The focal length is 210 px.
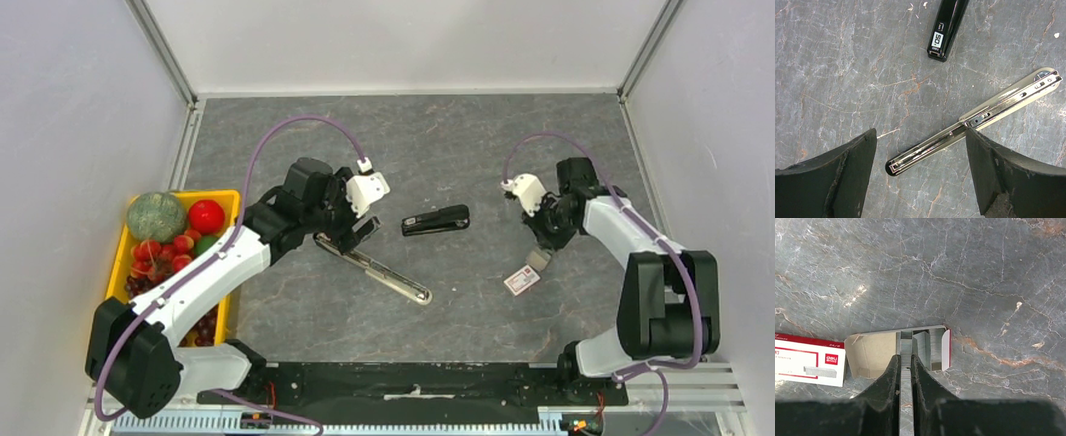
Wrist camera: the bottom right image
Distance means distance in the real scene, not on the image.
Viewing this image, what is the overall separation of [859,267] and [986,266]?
0.297ft

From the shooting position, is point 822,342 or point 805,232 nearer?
point 805,232

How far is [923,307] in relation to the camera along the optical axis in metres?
0.164

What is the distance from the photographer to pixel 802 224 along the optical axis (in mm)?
130

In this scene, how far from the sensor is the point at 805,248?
0.445 feet

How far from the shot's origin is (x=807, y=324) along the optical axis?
159mm

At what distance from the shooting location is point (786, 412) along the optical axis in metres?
0.032

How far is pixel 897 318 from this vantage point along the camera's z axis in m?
0.166

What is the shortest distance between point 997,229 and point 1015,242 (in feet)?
0.055

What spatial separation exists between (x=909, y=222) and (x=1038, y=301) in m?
0.118

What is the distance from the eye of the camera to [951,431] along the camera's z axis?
40 millimetres

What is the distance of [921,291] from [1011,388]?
13.8cm

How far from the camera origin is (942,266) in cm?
15.2

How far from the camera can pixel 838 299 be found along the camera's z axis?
0.153 m

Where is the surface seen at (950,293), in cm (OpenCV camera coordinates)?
(2.3, -2.6, 16.2)

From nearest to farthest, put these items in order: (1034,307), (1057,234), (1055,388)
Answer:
(1057,234) → (1034,307) → (1055,388)

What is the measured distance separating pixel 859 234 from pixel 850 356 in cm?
9.0

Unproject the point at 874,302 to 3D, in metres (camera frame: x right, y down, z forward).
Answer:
(-0.035, -0.019, 0.158)

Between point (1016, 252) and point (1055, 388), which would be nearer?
point (1016, 252)

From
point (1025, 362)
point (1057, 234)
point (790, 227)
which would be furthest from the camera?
point (1025, 362)

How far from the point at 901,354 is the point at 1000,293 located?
0.297 feet

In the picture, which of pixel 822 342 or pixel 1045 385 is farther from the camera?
pixel 1045 385

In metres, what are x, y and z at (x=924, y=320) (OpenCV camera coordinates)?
(0.003, -0.005, 0.169)
